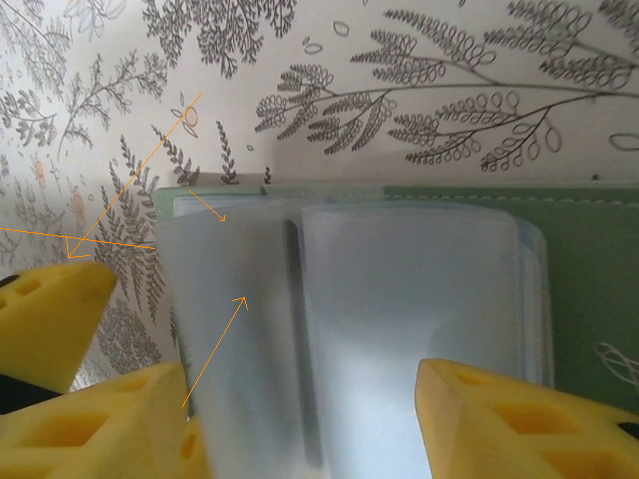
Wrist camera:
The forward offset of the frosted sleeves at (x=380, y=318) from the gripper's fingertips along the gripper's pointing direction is 1.1 cm.
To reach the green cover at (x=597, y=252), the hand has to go right.
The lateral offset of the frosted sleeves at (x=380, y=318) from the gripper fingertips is 1.9 cm to the right.
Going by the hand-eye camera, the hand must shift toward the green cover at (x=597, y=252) up.
